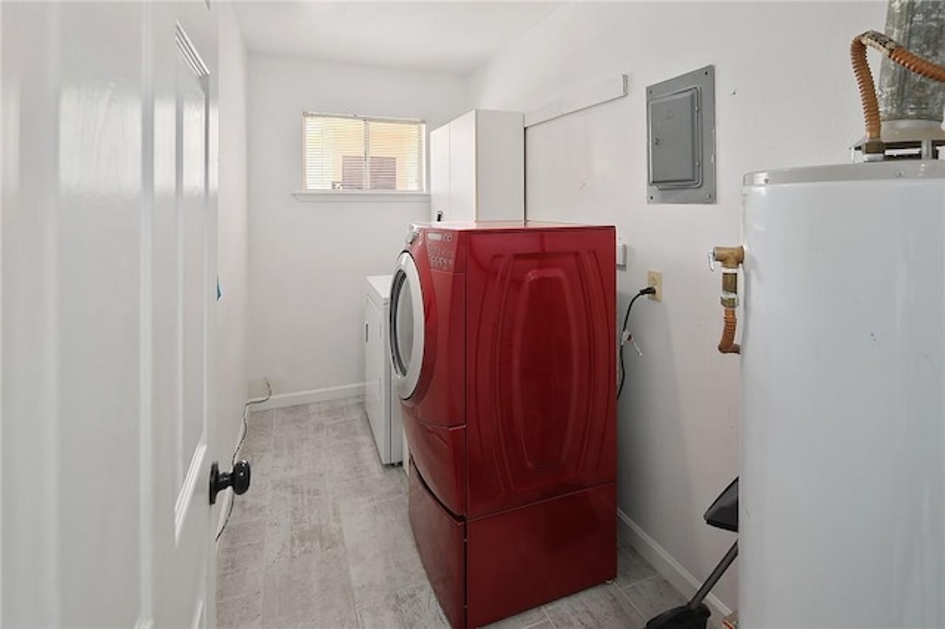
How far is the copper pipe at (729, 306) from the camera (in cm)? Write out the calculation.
Opposite edges: (726, 246), (726, 354)
True size ~ 19.5 cm
Size in the image = 354 - 246 = 108 px
Focal length ~ 510 px
Depth = focal length * true size / size in the image = 510 * 19.5 / 108 = 92.1 cm
